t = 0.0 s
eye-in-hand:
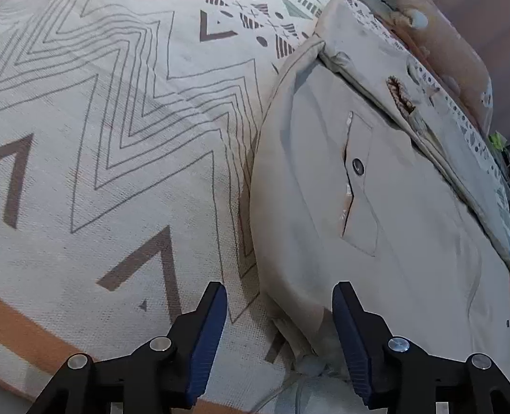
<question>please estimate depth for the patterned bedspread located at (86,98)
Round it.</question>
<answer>Close to 12 cm.</answer>
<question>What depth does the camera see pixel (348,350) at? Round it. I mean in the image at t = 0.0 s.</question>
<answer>Around 9 cm.</answer>
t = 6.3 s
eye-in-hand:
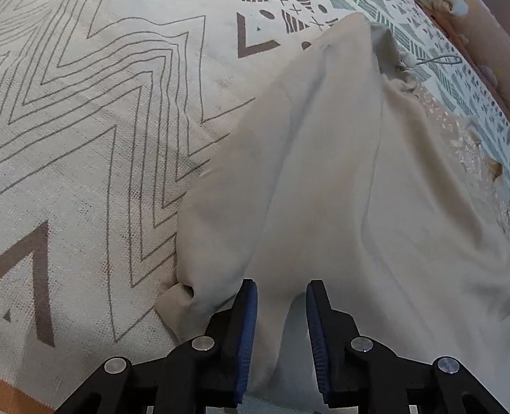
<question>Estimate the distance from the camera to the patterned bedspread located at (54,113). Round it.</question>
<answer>Estimated at 10 cm.</answer>
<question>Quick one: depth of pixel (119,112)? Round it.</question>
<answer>I'd estimate 12 cm.</answer>
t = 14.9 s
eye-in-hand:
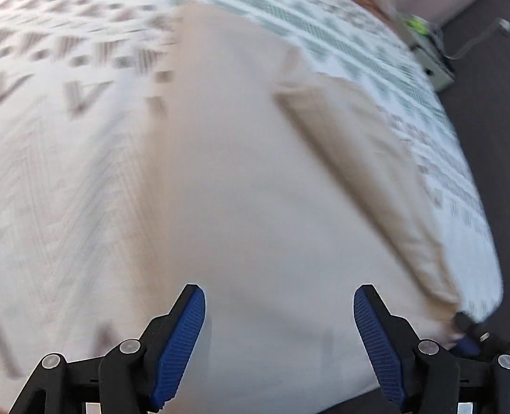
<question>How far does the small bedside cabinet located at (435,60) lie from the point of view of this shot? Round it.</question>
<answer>It's 126 cm away.</answer>
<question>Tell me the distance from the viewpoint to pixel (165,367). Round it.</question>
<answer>Close to 7 cm.</answer>
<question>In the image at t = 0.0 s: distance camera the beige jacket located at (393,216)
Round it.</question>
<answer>The depth is 21 cm.</answer>
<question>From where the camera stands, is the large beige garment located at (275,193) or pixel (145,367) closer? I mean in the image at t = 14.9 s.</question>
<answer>That's pixel (145,367).</answer>
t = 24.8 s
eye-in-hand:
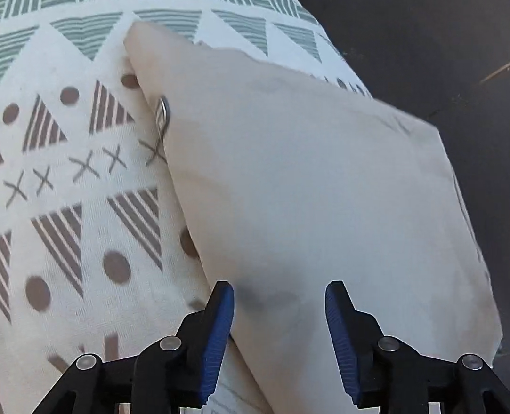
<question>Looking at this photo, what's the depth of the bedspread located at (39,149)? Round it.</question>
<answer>14 cm from the camera.</answer>
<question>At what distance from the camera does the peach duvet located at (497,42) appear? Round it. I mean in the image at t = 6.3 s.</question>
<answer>Roughly 65 cm from the viewpoint.</answer>
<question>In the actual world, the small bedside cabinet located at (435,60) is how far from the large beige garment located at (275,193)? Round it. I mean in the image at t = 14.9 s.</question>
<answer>About 166 cm, straight-line.</answer>
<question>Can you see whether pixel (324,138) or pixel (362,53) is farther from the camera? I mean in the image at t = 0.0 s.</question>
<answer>Pixel (362,53) is farther.</answer>
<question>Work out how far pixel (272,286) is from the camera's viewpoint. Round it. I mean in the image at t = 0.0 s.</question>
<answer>12 cm from the camera.</answer>
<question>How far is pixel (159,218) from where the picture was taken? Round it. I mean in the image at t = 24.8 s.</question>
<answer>Roughly 16 cm.</answer>
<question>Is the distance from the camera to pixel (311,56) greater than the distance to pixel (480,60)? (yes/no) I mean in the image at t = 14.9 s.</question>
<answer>No.</answer>
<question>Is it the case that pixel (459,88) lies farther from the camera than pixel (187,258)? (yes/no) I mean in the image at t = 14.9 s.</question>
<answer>Yes.</answer>
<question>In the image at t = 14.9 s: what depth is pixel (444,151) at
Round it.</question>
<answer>Estimated at 57 cm.</answer>
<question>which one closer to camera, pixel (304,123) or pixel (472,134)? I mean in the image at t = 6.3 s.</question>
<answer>Pixel (304,123), by the look of it.</answer>
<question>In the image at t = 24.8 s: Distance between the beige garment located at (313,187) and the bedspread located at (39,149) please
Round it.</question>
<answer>I'd say 18 cm.</answer>
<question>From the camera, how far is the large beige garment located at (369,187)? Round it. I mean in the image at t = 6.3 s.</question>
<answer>About 17 cm.</answer>
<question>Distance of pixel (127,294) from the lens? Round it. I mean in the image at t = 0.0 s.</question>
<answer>It's roughly 10 cm from the lens.</answer>
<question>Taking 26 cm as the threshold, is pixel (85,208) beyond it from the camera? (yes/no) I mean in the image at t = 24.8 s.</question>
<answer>No.</answer>
